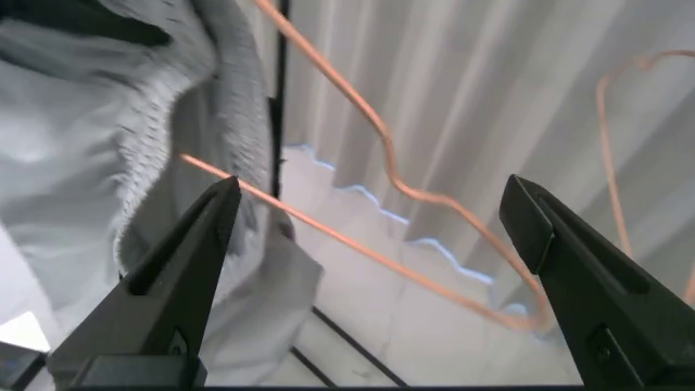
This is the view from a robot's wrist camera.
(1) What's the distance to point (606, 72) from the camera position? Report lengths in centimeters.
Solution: 84.3 centimeters.
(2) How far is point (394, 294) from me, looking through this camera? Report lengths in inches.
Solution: 50.7 inches.
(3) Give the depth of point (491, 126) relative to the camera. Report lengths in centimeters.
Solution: 110.2 centimeters.
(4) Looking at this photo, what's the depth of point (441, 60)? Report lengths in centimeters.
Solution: 111.4 centimeters.
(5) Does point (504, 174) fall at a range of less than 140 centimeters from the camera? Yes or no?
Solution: Yes.
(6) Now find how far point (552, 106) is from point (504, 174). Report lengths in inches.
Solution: 9.8 inches.
